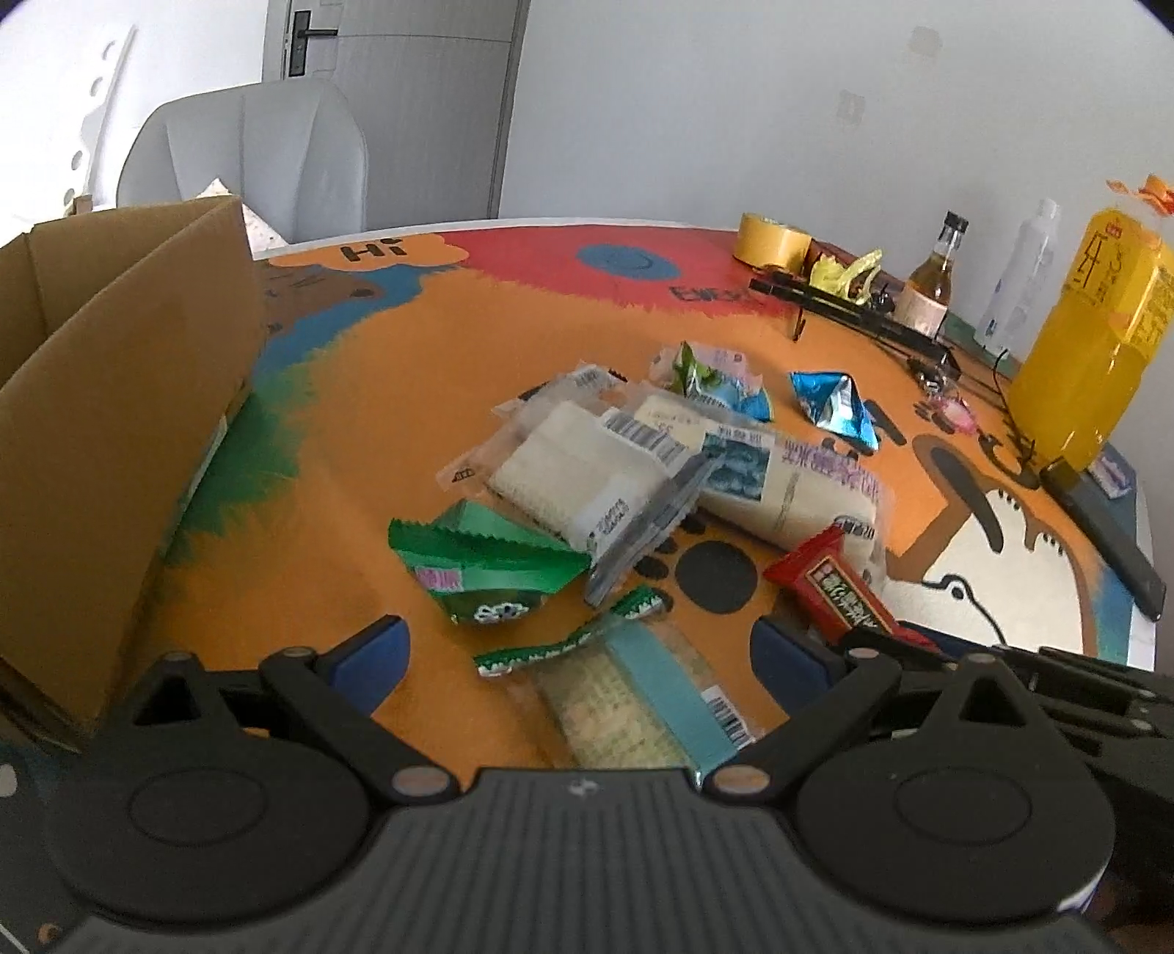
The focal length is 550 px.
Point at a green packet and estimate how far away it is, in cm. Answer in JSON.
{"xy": [486, 568], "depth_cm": 14.1}
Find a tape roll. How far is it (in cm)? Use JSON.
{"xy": [764, 240], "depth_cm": 49.9}
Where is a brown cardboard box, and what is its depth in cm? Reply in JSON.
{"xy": [132, 336], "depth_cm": 11.7}
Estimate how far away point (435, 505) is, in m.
0.204
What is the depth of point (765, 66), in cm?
78.6
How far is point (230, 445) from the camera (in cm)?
20.8
